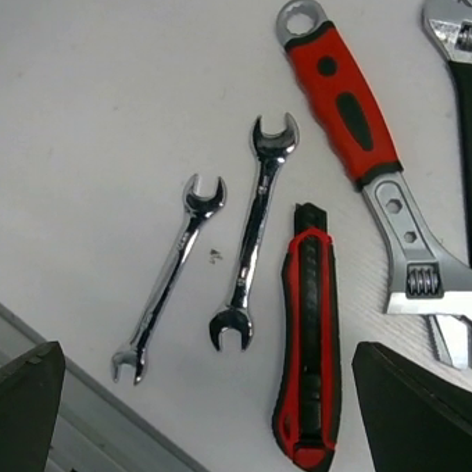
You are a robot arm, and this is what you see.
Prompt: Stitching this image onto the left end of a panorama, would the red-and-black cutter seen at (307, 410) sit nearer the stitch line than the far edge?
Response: yes

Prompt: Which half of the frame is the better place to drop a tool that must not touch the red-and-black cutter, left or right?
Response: left

